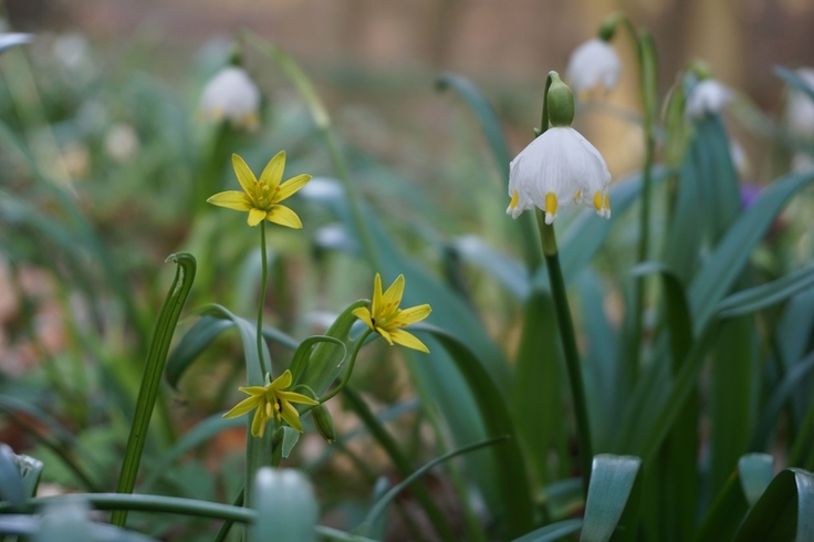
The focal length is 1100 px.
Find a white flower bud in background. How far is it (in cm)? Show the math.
Location: (231, 98)
Edges: (210, 80), (258, 121)
Apparent size = sqrt((258 - 210)^2 + (121 - 80)^2) = 63 px
Physical size: about 2.2 cm
Distance = focal length * physical size / apparent size = 1100 * 2.2 / 63 = 38.4 cm
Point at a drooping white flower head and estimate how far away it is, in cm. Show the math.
Location: (559, 175)
Edges: (509, 180), (607, 170)
Apparent size = sqrt((607 - 509)^2 + (180 - 170)^2) = 99 px
Physical size: about 2.3 cm
Distance = focal length * physical size / apparent size = 1100 * 2.3 / 99 = 25.6 cm
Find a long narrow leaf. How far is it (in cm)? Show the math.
Location: (155, 374)
Edges: (115, 524), (186, 254)
Apparent size = sqrt((186 - 115)^2 + (524 - 254)^2) = 279 px
Physical size: about 6.7 cm
Distance = focal length * physical size / apparent size = 1100 * 6.7 / 279 = 26.4 cm
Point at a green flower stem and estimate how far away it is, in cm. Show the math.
Location: (566, 323)
Edges: (546, 77), (586, 496)
Apparent size = sqrt((586 - 546)^2 + (496 - 77)^2) = 421 px
Physical size: about 10.4 cm
Distance = focal length * physical size / apparent size = 1100 * 10.4 / 421 = 27.2 cm
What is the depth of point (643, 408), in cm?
34.8
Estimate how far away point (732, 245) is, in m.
0.35
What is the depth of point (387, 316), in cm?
24.8
